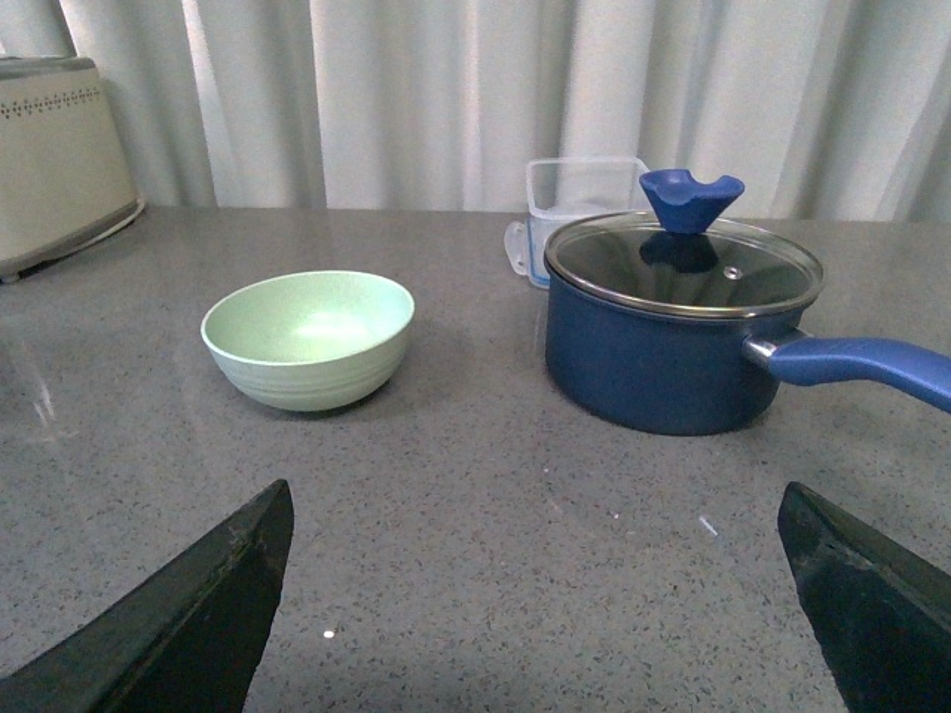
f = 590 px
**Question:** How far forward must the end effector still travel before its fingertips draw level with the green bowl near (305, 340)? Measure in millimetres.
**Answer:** About 311 mm, forward only.

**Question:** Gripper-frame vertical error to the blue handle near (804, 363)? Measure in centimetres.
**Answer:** It's 7.7 cm down.

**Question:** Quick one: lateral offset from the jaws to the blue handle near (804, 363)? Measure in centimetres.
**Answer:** Close to 15.5 cm right.

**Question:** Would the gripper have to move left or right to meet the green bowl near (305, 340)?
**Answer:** Left, that's it.

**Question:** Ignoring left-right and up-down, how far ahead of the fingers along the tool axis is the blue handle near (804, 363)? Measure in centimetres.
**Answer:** That'd be 17.9 cm.

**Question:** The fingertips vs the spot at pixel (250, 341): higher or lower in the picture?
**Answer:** The fingertips are lower in the picture.

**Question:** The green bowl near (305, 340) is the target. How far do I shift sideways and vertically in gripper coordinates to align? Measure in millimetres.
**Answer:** Move 135 mm left and 135 mm down.

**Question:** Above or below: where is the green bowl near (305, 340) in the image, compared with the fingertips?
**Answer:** The green bowl near (305, 340) appears above the fingertips in the image.

